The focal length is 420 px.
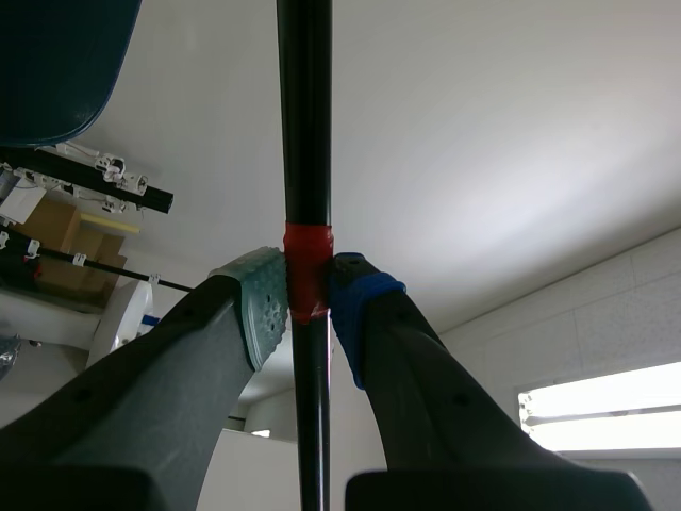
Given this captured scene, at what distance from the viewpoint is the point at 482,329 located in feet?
8.004

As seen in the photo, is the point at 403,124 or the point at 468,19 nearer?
the point at 468,19

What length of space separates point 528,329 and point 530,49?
1.460 meters

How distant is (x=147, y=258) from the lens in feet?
7.583

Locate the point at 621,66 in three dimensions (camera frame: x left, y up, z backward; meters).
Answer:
(-0.716, 0.487, -1.070)

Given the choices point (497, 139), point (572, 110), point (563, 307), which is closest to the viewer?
point (572, 110)

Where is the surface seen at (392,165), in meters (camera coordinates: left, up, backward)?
(-0.159, 0.311, -1.480)

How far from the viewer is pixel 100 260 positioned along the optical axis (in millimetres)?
2083

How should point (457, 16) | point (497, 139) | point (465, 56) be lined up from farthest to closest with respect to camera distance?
1. point (497, 139)
2. point (465, 56)
3. point (457, 16)

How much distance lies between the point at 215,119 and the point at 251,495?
1851mm

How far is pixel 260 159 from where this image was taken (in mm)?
1511

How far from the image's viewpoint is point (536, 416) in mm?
1885

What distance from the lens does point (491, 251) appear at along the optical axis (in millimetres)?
1875

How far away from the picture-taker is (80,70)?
0.395 metres

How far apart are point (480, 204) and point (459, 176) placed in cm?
19.0

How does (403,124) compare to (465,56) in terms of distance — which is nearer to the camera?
(465,56)

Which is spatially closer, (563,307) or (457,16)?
(457,16)

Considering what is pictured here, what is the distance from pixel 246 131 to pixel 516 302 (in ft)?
5.422

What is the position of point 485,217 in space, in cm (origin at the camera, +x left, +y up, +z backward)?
(-55.5, 14.2, -166.9)

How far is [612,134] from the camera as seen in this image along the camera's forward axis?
4.109 feet

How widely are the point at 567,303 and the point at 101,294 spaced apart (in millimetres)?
2296

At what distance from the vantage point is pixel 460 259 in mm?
1961

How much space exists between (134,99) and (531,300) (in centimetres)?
197.3
